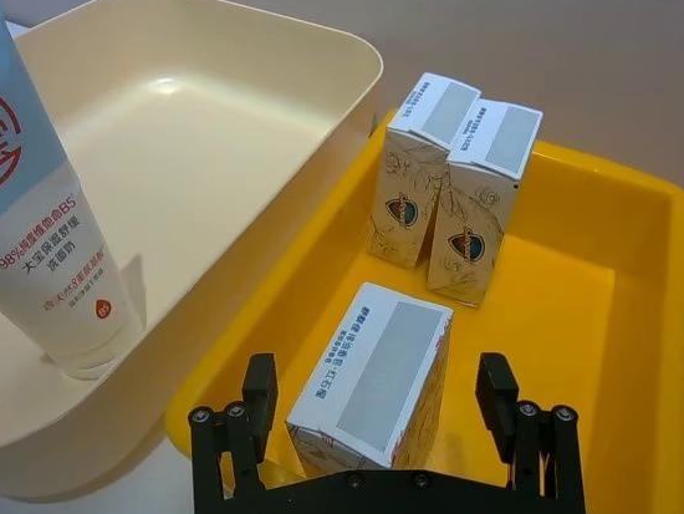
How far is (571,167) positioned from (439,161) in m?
0.10

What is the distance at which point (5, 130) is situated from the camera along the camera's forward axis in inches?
7.18

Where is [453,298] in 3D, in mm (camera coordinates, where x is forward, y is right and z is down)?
(298, 68, 25)

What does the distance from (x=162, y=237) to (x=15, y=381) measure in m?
0.12

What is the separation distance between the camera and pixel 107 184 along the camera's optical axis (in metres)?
0.37

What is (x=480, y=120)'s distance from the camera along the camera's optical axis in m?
0.25

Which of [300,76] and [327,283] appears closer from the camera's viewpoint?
[327,283]

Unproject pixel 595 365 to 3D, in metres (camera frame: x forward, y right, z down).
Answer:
(0.272, 0.144, 0.061)

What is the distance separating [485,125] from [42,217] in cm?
20.6

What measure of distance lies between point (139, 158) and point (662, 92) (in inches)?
14.40

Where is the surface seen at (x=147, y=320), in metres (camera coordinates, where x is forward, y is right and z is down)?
(0.292, -0.116, 0.038)

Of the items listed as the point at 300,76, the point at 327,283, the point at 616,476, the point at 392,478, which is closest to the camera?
the point at 392,478

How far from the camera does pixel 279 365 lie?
254 millimetres

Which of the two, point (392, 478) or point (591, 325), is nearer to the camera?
point (392, 478)

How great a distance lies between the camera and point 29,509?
0.727 feet

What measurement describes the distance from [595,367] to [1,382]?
1.078ft

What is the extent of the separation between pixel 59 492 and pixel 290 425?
13.9 cm

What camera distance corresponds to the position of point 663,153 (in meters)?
0.31

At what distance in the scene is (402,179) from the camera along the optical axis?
10.38 inches

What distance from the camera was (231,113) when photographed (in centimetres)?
42.7

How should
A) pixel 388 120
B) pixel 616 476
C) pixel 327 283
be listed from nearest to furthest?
pixel 616 476 → pixel 327 283 → pixel 388 120

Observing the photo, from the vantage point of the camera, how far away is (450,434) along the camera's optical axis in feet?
0.81

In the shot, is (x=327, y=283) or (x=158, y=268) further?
(x=158, y=268)
